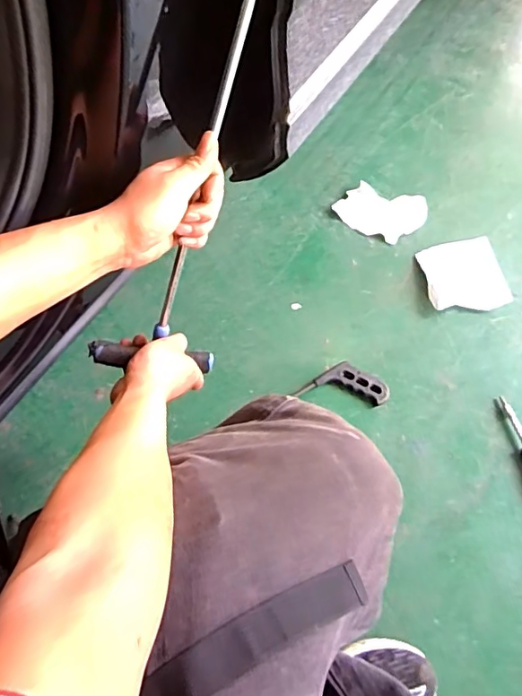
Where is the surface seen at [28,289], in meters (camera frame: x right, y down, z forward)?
(-0.198, -0.050, 0.433)

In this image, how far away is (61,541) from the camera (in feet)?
1.095

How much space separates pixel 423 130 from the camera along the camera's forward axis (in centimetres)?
110.3

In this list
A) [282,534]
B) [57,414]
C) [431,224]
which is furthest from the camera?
[431,224]

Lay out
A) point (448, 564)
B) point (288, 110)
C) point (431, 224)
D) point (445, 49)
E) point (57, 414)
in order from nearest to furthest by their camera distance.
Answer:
point (288, 110) → point (448, 564) → point (57, 414) → point (431, 224) → point (445, 49)

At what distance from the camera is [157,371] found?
22.01 inches

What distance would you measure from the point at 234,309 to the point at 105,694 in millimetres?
729

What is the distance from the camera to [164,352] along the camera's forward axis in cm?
58.7

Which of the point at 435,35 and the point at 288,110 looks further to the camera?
the point at 435,35

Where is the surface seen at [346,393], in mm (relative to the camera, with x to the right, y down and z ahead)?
(142, 74, 885)

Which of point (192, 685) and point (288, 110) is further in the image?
point (288, 110)

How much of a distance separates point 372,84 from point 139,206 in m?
0.931

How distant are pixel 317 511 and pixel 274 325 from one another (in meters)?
0.522

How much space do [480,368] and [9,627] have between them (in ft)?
2.708

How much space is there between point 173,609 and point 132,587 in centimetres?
10.3

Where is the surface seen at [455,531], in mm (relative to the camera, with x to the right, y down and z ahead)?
(290, 273, 811)

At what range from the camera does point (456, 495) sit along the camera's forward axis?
0.825 metres

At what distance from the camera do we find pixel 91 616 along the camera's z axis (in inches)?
11.00

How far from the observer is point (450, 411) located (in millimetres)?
881

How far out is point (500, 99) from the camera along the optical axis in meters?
1.136

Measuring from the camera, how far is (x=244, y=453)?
1.571 feet

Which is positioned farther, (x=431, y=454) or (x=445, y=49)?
(x=445, y=49)

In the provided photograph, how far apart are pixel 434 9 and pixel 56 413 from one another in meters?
1.274
